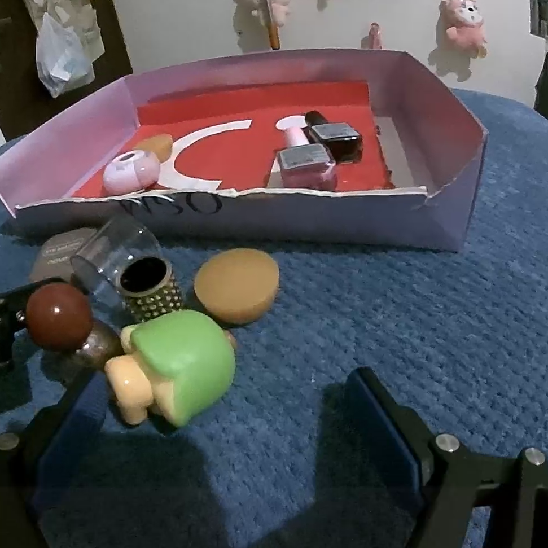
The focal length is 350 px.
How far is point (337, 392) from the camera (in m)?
0.121
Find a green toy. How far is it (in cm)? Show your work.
Location: (178, 364)
Edge pixels: (113, 390), (234, 350)
Span in the image = √((234 − 113)² + (390 − 350)²) = 127 px
Physical span ≈ 4.4 cm
Distance = focal length × physical span ÷ span in the image = 350 × 4.4 ÷ 127 = 12.1 cm
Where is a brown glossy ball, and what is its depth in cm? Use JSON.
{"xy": [58, 313], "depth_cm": 11.2}
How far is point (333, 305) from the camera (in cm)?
15.0
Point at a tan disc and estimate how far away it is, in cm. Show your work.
Location: (237, 282)
Edge pixels: (194, 286), (277, 286)
Span in the image = 277 − 194 = 83 px
Physical span ≈ 3.6 cm
Distance = focal length × physical span ÷ span in the image = 350 × 3.6 ÷ 83 = 15.2 cm
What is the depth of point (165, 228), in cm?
19.5
